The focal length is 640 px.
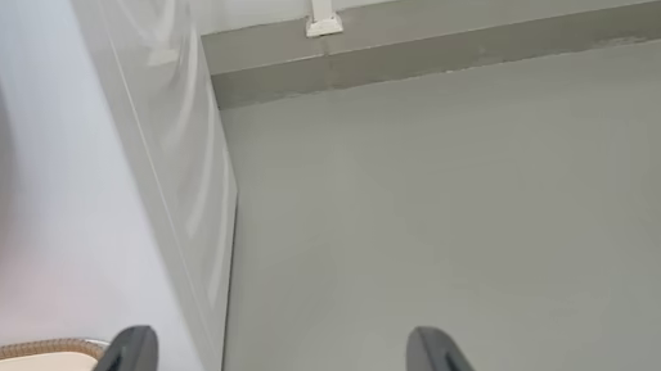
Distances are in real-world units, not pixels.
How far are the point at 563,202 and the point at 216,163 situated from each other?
1.358ft

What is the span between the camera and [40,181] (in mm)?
437

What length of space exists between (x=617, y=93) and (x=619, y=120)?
8.5 cm

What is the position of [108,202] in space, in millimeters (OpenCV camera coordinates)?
(-163, 12, 450)

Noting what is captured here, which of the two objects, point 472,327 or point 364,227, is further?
point 364,227

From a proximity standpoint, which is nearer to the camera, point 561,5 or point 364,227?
point 364,227

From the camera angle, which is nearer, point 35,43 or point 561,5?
point 35,43

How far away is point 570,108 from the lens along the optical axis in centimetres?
96.3

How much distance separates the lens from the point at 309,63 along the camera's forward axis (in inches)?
43.25

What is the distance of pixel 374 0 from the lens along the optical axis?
1.259m

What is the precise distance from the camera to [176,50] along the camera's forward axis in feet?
2.050

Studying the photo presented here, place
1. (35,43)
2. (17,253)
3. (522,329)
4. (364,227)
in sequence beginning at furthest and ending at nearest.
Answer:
1. (364,227)
2. (522,329)
3. (17,253)
4. (35,43)

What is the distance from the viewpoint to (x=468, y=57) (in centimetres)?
114.8

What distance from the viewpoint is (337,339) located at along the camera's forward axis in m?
0.643

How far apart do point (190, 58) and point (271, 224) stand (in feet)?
0.822

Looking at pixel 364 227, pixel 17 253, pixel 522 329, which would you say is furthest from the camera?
pixel 364 227

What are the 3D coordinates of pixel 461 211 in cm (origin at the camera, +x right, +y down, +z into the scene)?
(15.8, 3.3, 79.5)

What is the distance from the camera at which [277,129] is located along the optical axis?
3.468 ft

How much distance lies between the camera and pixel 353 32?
117.1 centimetres

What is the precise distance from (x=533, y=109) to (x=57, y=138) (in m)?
0.738

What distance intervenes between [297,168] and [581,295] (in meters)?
0.439

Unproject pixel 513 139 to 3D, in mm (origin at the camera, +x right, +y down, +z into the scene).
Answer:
(251, -62, 916)

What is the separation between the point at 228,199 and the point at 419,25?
55.4 centimetres
